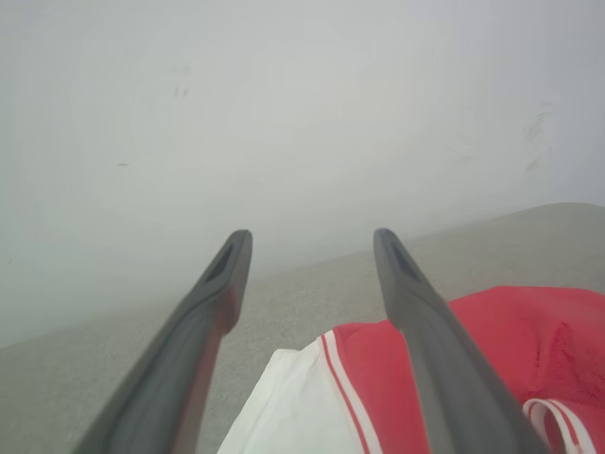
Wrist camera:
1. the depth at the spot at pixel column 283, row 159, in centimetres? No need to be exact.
53 cm.
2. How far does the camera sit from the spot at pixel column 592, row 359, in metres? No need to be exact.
0.19 m.
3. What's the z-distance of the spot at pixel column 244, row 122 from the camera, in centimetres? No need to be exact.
49 cm.
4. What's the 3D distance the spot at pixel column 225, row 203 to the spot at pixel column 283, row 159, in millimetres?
125 mm.
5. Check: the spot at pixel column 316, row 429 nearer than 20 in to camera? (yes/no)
Yes.
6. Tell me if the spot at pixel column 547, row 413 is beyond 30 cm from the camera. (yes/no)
No.
